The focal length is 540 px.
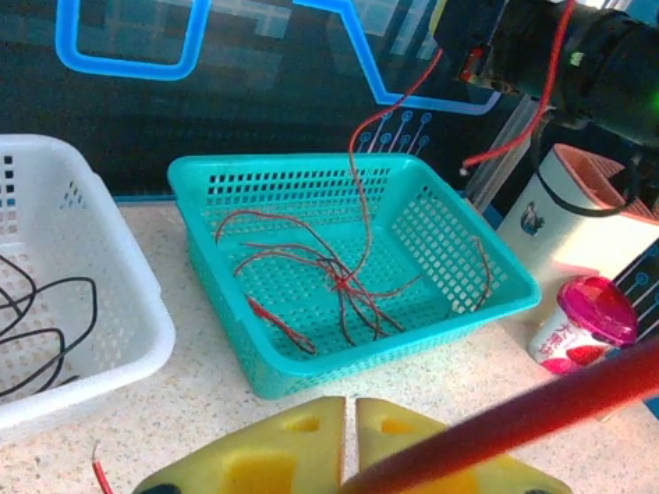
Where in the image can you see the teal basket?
(383,337)

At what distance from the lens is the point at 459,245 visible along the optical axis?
2.174 ft

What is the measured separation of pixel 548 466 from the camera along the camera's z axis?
1.824 feet

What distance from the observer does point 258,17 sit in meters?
0.554

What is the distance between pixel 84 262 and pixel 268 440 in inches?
16.82

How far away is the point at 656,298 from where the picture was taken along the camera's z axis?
72.2cm

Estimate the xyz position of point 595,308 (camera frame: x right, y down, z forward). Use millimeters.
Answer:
(298, 69, 600)

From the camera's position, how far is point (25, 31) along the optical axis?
0.468 metres

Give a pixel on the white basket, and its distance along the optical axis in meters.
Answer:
(107, 248), 0.432 meters

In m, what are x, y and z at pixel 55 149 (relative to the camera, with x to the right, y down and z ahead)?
(-0.241, -0.086, 0.478)

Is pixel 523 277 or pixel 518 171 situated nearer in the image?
pixel 523 277

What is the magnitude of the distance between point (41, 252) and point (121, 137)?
0.507 feet

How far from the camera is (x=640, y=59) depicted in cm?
25.7

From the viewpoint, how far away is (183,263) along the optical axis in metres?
0.579

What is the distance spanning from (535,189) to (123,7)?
507mm

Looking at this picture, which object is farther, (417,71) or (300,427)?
(417,71)

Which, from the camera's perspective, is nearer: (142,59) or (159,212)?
(142,59)

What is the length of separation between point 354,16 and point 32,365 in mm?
472

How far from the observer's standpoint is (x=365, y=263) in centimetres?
68.3
